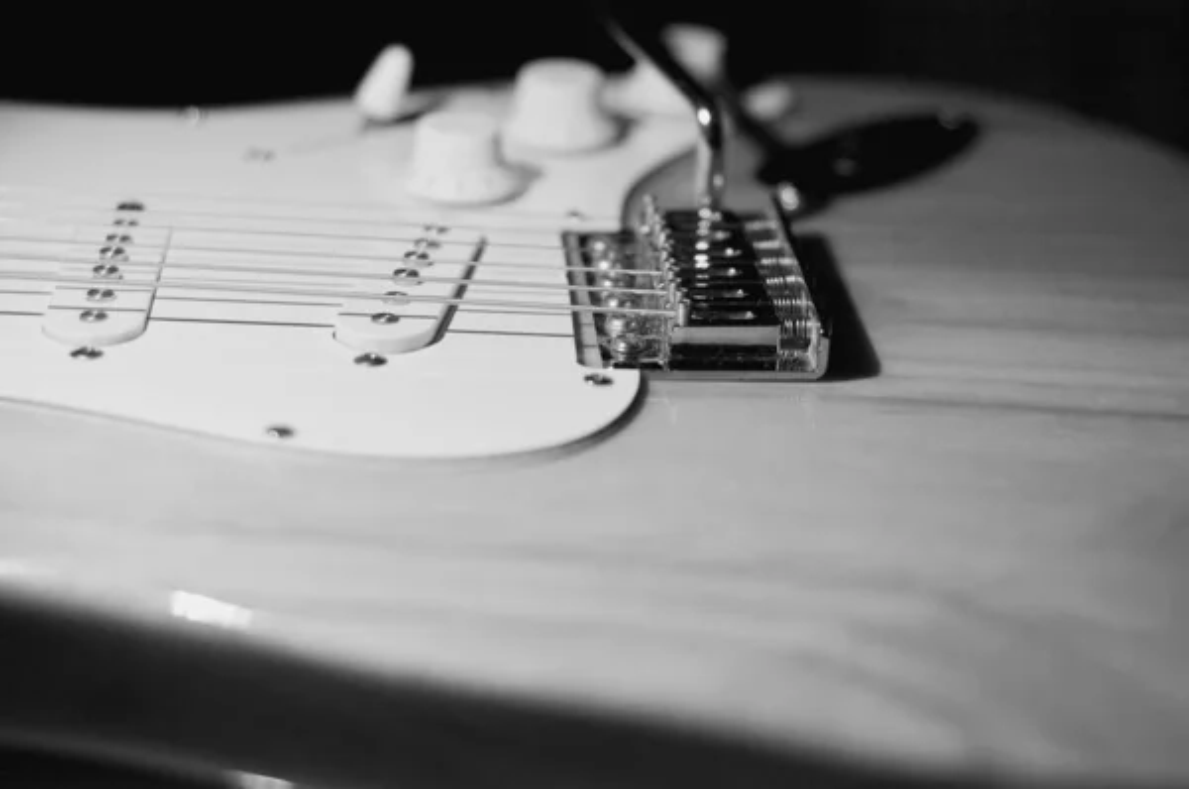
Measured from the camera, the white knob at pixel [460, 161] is 15 inches away.
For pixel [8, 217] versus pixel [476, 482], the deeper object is pixel [8, 217].
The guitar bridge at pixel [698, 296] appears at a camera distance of 13 inches.
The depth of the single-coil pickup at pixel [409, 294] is 14 inches.
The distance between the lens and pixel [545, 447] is 12 inches.
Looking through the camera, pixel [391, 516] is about 12 inches away.
